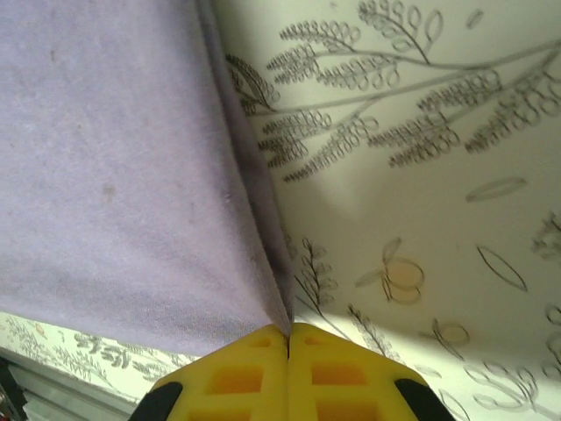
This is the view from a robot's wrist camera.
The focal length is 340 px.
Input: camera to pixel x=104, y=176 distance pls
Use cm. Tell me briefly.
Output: 11.6 centimeters.
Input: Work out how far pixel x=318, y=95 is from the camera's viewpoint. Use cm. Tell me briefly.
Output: 7.9 centimeters from the camera.
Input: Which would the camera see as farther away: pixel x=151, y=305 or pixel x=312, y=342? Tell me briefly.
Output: pixel x=151, y=305
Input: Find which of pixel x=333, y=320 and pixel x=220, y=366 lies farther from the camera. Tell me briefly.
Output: pixel x=333, y=320
